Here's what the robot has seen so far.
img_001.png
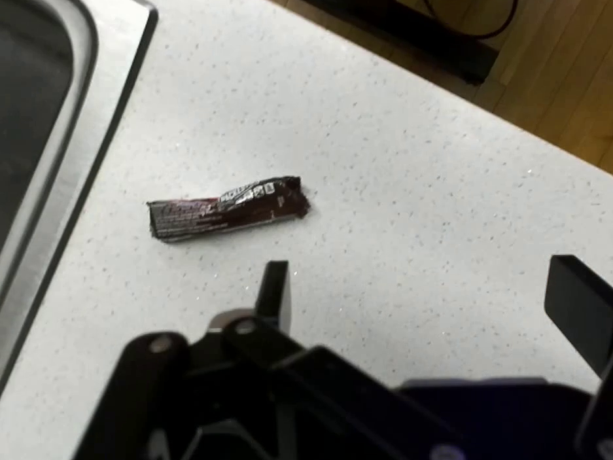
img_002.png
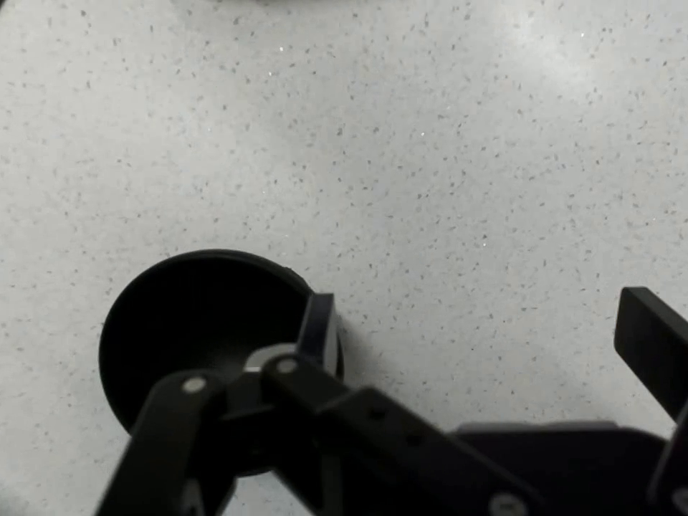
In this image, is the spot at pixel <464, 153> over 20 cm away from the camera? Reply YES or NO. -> YES
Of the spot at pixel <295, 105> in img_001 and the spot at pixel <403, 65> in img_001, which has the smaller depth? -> spot at pixel <295, 105> in img_001
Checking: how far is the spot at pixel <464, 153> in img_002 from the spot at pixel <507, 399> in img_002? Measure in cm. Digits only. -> 15.3
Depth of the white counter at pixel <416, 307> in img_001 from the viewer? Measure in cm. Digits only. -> 38.0
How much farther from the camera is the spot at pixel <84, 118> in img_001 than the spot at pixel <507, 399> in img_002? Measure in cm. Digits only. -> 7.1
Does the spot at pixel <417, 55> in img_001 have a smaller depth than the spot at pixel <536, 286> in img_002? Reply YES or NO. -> NO
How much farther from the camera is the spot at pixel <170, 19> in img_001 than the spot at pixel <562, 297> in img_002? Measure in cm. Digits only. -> 7.4
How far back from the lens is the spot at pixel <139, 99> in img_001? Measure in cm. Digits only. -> 38.7
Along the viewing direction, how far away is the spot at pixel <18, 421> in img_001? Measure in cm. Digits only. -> 42.4
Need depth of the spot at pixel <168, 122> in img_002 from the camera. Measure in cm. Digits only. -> 30.1
